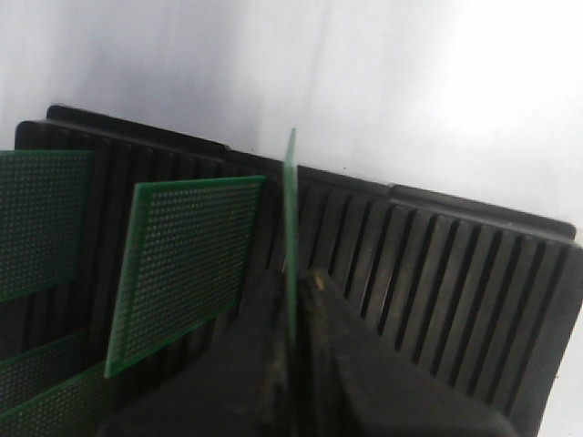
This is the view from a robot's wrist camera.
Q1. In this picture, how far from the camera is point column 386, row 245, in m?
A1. It's 0.19 m away.

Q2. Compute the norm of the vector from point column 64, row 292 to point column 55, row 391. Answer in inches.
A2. Roughly 2 in.

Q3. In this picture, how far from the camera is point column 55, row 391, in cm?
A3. It's roughly 16 cm from the lens.

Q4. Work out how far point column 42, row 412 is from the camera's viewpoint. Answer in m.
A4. 0.16 m.

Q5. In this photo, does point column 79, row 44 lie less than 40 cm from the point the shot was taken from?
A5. yes

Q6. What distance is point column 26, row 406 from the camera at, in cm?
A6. Point column 26, row 406 sits about 15 cm away.

